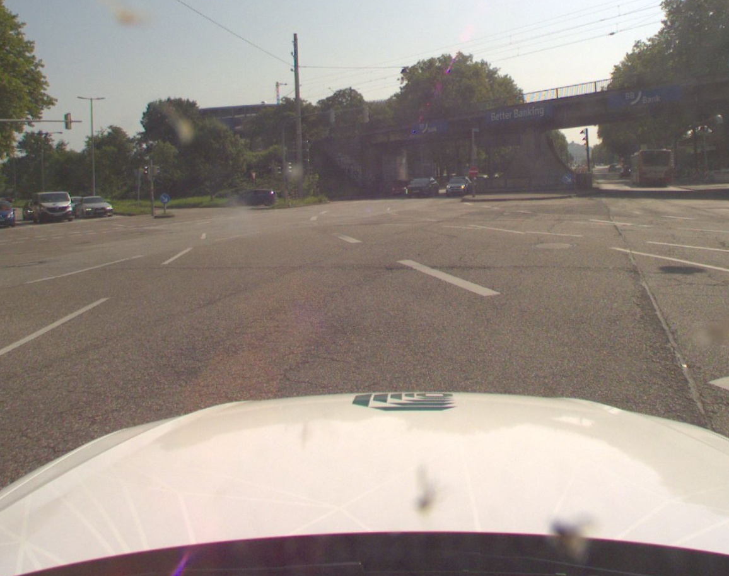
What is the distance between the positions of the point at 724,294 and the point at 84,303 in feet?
25.1

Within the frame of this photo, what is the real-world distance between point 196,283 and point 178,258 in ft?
11.3

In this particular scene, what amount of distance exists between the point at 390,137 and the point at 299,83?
16407mm

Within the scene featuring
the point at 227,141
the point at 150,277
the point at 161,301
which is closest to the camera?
the point at 161,301

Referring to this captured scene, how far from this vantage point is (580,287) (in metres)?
7.20

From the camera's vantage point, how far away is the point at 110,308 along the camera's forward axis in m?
7.68

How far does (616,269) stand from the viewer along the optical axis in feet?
26.8

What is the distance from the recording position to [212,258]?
11667 mm

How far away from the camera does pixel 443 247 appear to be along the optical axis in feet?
36.7

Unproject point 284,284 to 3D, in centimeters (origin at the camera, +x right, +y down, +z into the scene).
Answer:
(-106, -9, 841)

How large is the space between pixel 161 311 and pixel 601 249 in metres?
6.80

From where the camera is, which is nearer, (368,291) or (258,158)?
(368,291)

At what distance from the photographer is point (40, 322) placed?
291 inches

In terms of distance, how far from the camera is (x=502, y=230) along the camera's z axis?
1374 centimetres

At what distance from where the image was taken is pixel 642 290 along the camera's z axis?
22.4 feet

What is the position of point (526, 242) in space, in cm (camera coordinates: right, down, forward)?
(299, -84, 1118)

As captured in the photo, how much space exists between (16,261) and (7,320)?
8.35 meters

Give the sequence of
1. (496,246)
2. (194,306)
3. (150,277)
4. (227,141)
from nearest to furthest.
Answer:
(194,306), (150,277), (496,246), (227,141)

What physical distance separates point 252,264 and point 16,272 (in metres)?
4.89

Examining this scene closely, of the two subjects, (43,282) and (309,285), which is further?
(43,282)

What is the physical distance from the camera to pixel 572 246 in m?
10.5

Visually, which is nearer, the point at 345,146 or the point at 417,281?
the point at 417,281

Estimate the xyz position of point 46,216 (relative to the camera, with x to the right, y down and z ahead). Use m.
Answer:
(-19.45, -4.53, 38.44)
